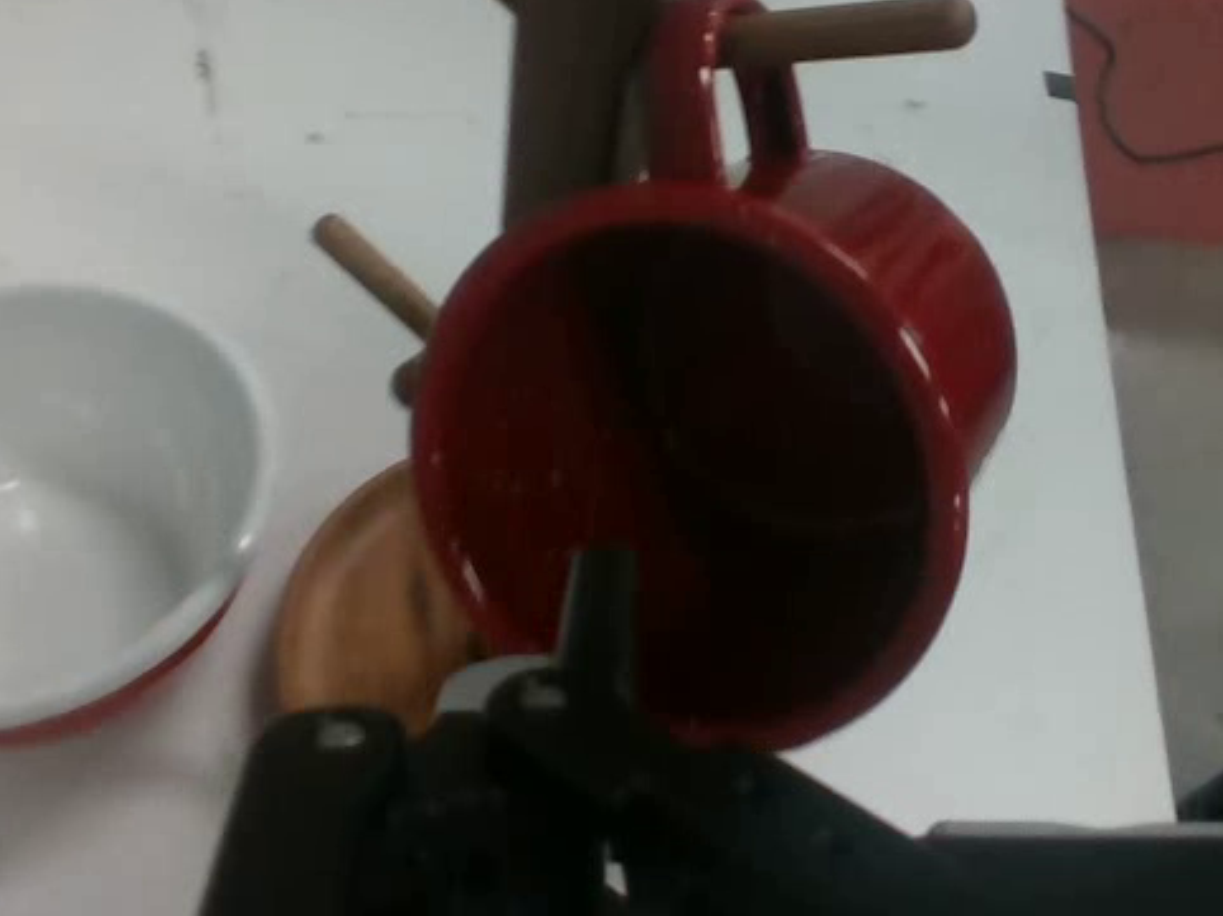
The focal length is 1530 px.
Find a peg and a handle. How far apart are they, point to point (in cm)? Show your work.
Peg: at (851, 29), depth ≈ 25.6 cm
Handle: at (701, 79), depth ≈ 26.1 cm
Gap in the image plane ≈ 2.6 cm
Depth gap = 26.1 - 25.6 = 0.5 cm
Distance = √(gap in the image plane² + depth gap²) = √(2.6² + 0.5²) = 2.6 cm
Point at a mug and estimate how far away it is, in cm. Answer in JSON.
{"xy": [711, 460], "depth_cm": 33.5}
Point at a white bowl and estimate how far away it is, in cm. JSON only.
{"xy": [49, 511], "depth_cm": 50.6}
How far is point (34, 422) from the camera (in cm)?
49.9
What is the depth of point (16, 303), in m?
0.482
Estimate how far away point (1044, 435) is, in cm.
59.4
